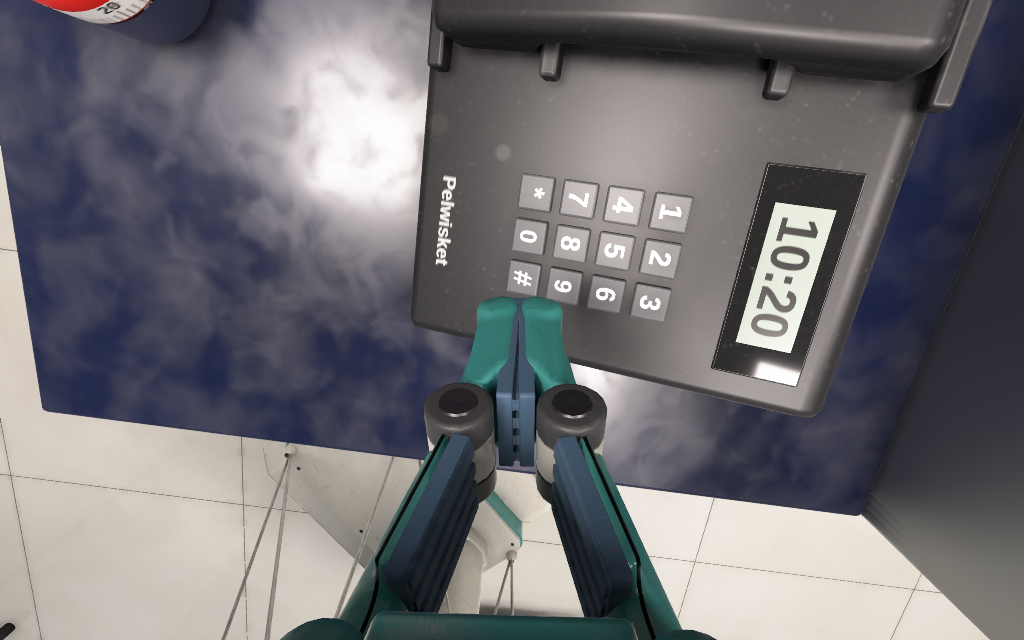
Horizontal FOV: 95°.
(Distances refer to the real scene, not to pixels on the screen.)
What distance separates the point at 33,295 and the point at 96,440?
1352 mm

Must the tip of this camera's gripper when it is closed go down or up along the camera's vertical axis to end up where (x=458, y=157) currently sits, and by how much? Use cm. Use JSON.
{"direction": "up", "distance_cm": 8.8}

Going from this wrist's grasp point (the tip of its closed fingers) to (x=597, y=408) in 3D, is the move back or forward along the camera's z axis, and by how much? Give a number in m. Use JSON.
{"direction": "back", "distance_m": 0.037}

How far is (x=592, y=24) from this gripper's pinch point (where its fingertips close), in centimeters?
11.9

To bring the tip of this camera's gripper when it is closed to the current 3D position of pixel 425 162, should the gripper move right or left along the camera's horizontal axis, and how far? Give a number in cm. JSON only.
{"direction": "left", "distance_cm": 4.5}

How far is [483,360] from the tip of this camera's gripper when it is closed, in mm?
23

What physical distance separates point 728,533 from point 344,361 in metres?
1.38

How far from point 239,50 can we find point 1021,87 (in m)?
0.39

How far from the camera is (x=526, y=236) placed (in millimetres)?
221

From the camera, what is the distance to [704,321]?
21.0 cm

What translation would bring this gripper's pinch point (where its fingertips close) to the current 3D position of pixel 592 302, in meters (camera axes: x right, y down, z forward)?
(0.035, -0.019, 0.083)

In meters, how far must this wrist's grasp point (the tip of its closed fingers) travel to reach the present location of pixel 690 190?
0.12

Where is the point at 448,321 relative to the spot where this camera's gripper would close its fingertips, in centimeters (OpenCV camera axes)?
(-3.5, -1.0, 11.1)

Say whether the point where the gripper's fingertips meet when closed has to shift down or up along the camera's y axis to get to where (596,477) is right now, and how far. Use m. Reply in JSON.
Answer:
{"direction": "down", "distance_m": 0.018}

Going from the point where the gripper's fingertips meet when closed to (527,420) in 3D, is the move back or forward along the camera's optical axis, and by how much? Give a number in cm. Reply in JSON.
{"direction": "back", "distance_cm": 2.8}

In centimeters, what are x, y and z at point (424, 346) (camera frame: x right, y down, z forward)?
(-5.2, 1.6, 27.9)

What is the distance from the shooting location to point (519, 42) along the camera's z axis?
18.7 centimetres

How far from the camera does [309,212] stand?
258mm

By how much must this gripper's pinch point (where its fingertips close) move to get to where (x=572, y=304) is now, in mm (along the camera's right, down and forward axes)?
(26, -18, 86)

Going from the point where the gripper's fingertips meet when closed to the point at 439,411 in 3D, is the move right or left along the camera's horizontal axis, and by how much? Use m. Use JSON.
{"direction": "left", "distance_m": 0.017}
